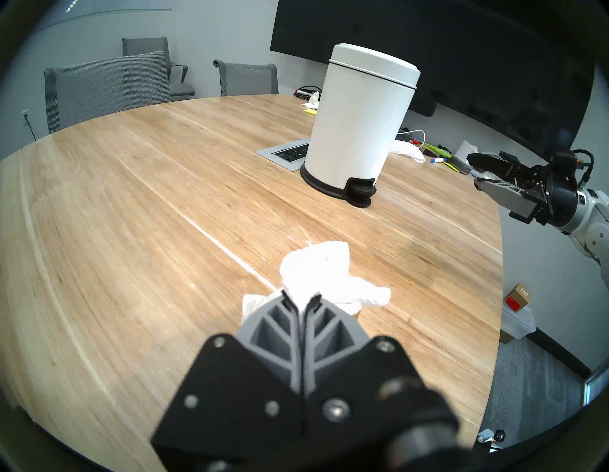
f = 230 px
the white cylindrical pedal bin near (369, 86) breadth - 157 millimetres
